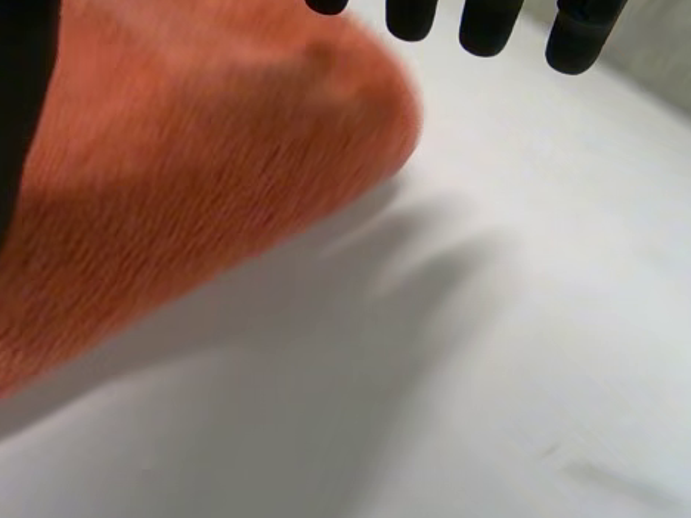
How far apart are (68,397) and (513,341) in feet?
0.47

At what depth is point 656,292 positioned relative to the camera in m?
0.27

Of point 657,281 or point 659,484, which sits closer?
point 659,484

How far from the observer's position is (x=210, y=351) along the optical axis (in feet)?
0.51

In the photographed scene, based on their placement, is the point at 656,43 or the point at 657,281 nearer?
the point at 657,281

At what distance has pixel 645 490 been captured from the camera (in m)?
0.18

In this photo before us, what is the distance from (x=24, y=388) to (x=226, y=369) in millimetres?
50

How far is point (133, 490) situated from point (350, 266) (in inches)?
4.07

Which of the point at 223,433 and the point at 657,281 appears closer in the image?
the point at 223,433

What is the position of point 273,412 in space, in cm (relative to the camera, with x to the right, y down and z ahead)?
(-1.9, 4.0, 15.1)

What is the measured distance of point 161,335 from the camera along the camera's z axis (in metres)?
0.15

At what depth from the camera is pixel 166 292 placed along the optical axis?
0.16 metres

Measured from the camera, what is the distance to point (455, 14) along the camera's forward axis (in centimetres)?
51.7

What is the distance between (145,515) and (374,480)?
0.185 feet

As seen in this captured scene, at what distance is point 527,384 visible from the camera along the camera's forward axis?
0.19m

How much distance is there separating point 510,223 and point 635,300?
0.06 metres

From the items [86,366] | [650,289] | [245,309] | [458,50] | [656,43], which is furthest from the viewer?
[656,43]

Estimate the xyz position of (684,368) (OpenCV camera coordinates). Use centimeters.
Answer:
(13.3, 4.3, 23.8)

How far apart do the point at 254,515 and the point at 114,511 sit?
3.1 centimetres

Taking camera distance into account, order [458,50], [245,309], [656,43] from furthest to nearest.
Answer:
[656,43], [458,50], [245,309]

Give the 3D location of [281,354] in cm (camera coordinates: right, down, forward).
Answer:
(-1.8, 2.7, 16.5)

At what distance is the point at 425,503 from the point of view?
5.86 inches

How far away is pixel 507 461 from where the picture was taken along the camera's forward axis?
0.550 ft
